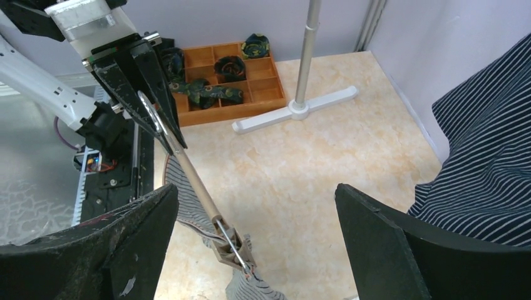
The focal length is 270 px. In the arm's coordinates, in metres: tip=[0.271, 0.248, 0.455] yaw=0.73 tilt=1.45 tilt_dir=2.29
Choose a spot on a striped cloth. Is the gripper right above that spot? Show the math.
Striped cloth: at (473, 202)
Where the gripper would land: (249, 287)
Gap right in the image ~ 0.255 m
Gap up in the image ~ 0.055 m
Image right, in the arm's axes = (cos(yaw), sin(yaw)) = (cos(0.73), sin(0.73)) = (0.745, 0.667)
Image up, in the arm's axes = (-sin(yaw), cos(yaw)) = (-0.667, 0.745)
Move = gap right * image right + gap up * image up = 0.255 * (0.745, 0.667) + 0.055 * (-0.667, 0.745) = (0.153, 0.211) m
Goal = tip + move = (0.271, 0.248) + (0.153, 0.211) = (0.424, 0.459) m
Distance to move = sqrt(0.153**2 + 0.211**2) = 0.261 m
Lined up (within 0.02 m)? 0.261 >= 0.02, so no
